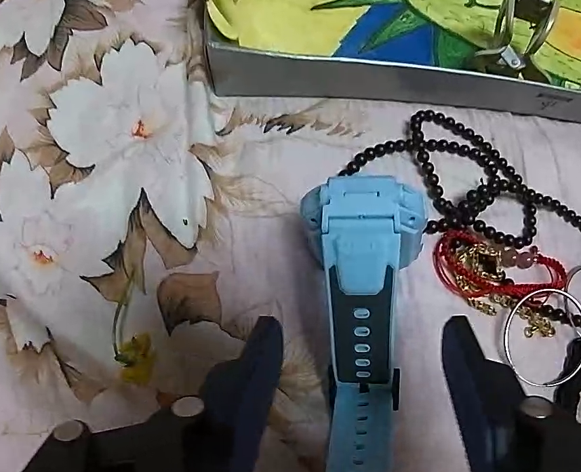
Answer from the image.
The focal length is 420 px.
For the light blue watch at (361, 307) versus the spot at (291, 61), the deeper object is the spot at (291, 61).
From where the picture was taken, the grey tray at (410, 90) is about 19.3 cm away.
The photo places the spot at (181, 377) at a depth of 14.3 cm.
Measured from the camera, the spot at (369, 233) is 12.2 cm away.
